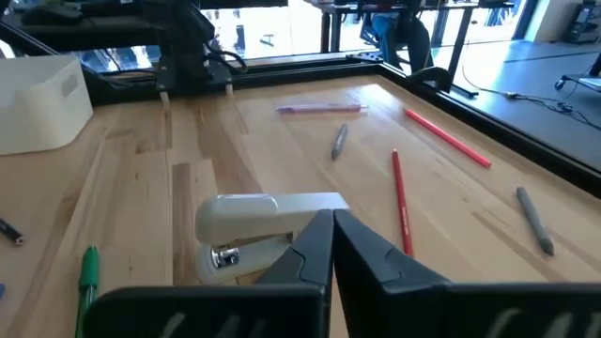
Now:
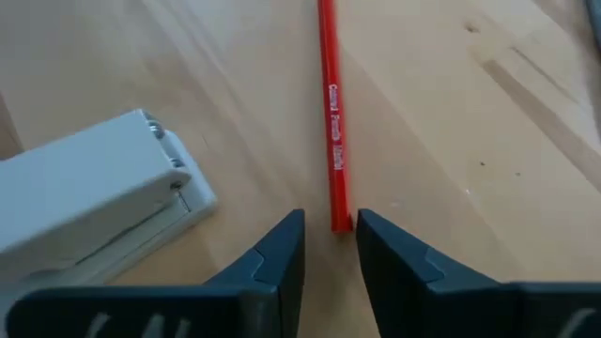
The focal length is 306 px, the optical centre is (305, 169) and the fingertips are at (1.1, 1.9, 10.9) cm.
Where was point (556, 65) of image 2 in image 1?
[508, 219]
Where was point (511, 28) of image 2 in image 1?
[484, 202]
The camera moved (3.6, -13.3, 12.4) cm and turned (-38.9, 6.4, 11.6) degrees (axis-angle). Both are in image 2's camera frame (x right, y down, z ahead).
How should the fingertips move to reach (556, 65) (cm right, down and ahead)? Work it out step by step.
Same point in image 1: (508, 219)
Lens distortion: small
Corrected for the turn = (508, 219) rotated by (38.9, -6.4, -11.6) degrees = (476, -46)
Parallax in y = -46 − 65 = -111 px
Pixels from centre = -46 − 169 = -215 px
Depth = (focal length × move down − pixels from centre × move ahead) / parallax = (306 × (-13.3) − (-215) × 12.4) / (-111) = (-4069.8 − (-2666)) / (-111) = -1403.8 / (-111) = 12.6 cm
Right of the camera ≈ 10.5 cm
Down from the camera ≈ -4.4 cm
From the fingertips = (right, down, depth) − fingertips = (10.5, -4.4, 12.6) − (1.1, 1.9, 10.9) = (9.4, -6.3, 1.7) cm
If I closed now, would that point be between the fingertips? no
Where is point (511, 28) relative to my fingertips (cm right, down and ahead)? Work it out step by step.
Same point in image 1: (484, 202)
Lens distortion: small
Corrected for the turn = (484, 202) rotated by (38.9, -6.4, -11.6) degrees = (453, -65)
Parallax in y = -65 − 28 = -93 px
Pixels from centre = -65 − 169 = -234 px
Depth = (focal length × move down − pixels from centre × move ahead) / parallax = (306 × (-13.3) − (-234) × 12.4) / (-93) = (-4069.8 − (-2901.6)) / (-93) = -1168.2 / (-93) = 12.6 cm
Right of the camera ≈ 8.6 cm
Down from the camera ≈ -5.9 cm
From the fingertips = (right, down, depth) − fingertips = (8.6, -5.9, 12.6) − (1.1, 1.9, 10.9) = (7.5, -7.8, 1.7) cm
If I closed now, would that point be between the fingertips? no
